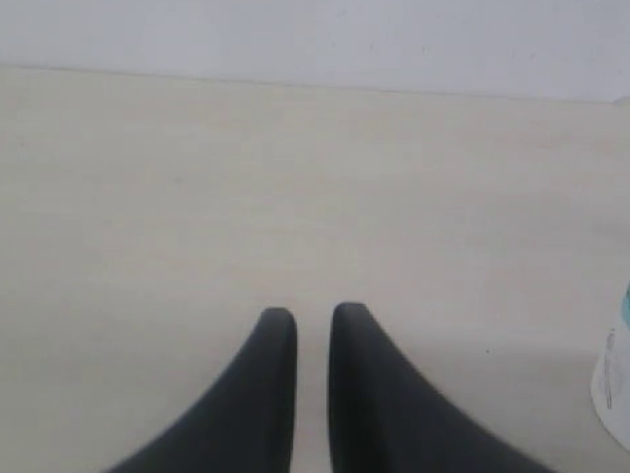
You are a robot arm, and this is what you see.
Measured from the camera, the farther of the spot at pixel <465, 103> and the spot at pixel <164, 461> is the spot at pixel <465, 103>.
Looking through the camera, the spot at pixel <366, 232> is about 47 cm away.
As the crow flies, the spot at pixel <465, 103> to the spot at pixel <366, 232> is 27 cm.
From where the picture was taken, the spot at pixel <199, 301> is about 40 cm away.
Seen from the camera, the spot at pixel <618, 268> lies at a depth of 46 cm.
